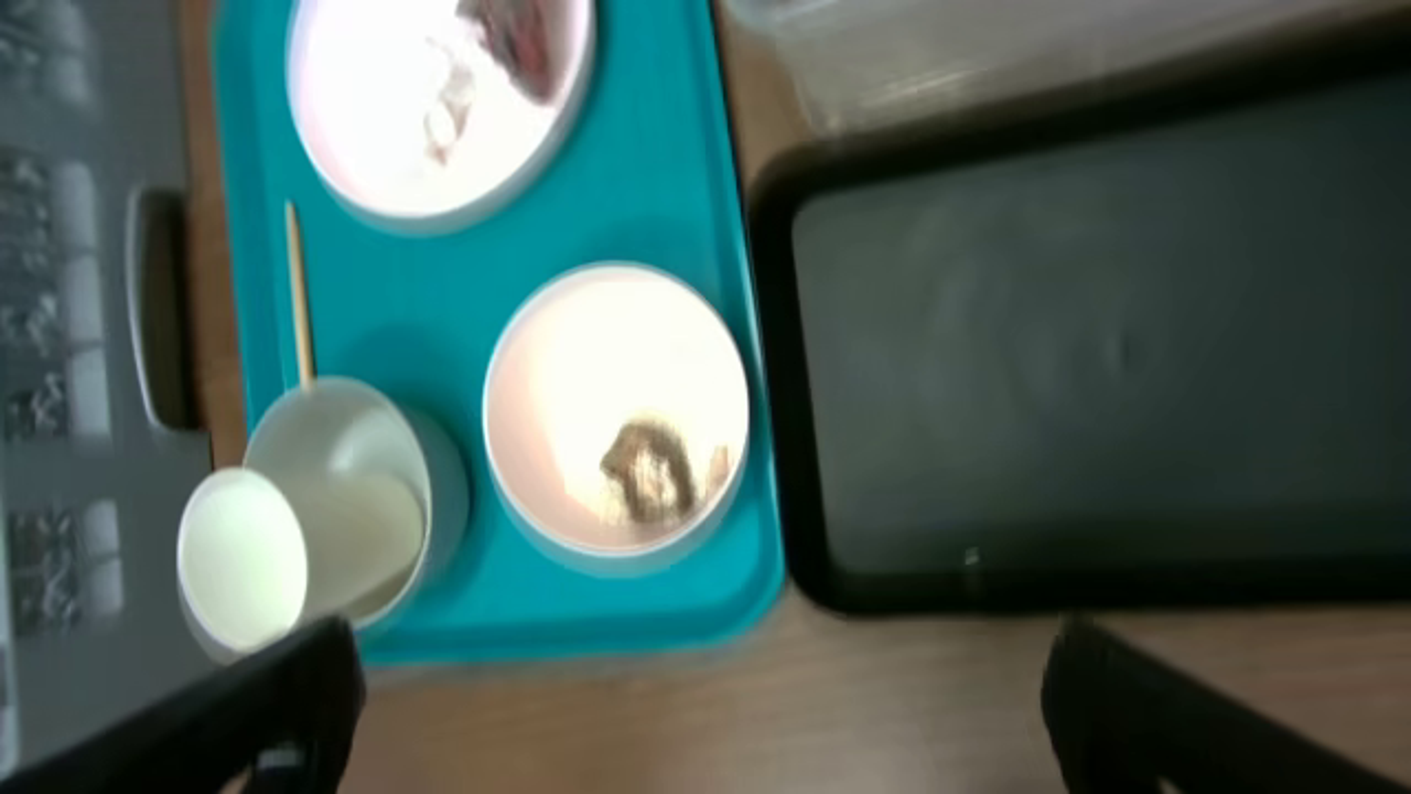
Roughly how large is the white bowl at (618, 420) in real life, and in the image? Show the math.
Physical size ≈ 12.5 cm
Edge pixels: (616, 263), (616, 561)
Apparent size = 561 - 263 = 298 px
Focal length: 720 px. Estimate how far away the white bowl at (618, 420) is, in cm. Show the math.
Depth = focal length · physical size / apparent size = 720 · 12.5 / 298 = 30.2 cm
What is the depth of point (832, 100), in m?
0.310
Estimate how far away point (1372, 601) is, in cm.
23.9
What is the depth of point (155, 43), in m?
0.441
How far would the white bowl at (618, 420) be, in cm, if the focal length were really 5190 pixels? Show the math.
Depth = focal length · physical size / apparent size = 5190 · 12.5 / 298 = 217.7 cm
